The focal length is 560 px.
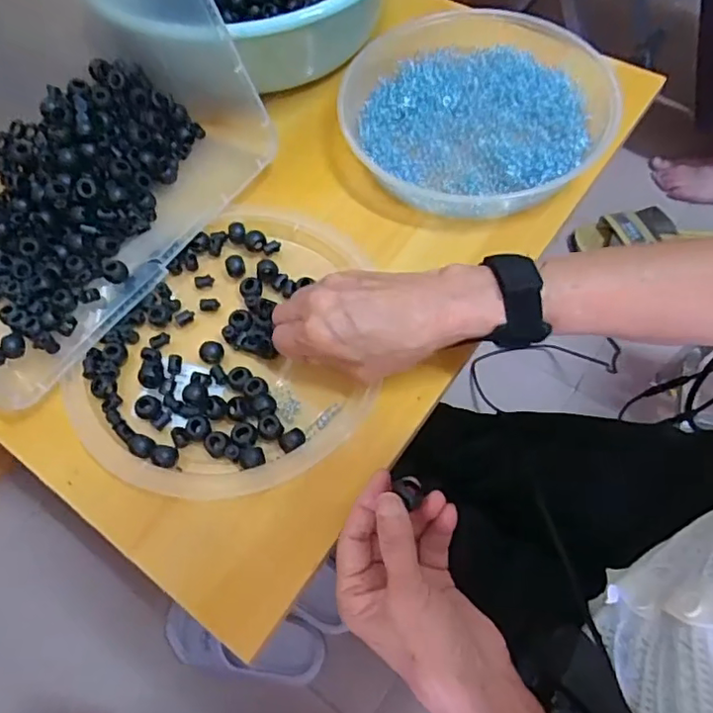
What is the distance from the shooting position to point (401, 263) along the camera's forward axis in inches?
17.72

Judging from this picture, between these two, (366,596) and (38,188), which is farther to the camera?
(38,188)

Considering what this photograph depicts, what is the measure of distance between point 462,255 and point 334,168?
0.149m

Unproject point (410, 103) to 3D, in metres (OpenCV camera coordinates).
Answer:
(0.049, -0.225, 0.507)

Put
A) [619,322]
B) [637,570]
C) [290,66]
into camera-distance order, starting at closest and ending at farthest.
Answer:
[619,322] < [637,570] < [290,66]

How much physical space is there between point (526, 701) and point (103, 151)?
47.6cm

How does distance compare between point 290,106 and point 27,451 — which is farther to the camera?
point 290,106

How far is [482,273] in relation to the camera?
34.4cm

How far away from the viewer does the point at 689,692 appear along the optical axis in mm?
299

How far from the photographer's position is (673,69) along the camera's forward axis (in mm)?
1287

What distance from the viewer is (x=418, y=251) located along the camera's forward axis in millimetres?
450

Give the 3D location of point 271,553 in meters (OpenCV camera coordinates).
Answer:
(-0.054, 0.127, 0.353)

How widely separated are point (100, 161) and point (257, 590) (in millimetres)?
351

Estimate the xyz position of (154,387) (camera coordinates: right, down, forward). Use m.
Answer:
(-0.145, 0.023, 0.402)

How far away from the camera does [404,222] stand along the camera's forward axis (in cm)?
46.7

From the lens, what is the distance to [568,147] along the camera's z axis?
18.56 inches

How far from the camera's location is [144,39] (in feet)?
1.525

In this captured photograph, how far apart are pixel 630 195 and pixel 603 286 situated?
0.911m

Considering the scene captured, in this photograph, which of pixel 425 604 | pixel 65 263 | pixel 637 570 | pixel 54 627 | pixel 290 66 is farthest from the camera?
pixel 54 627

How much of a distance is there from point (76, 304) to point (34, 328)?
3.4cm

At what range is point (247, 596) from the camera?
343 millimetres

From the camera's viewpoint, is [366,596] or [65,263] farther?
[65,263]

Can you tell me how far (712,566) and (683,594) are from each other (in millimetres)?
23
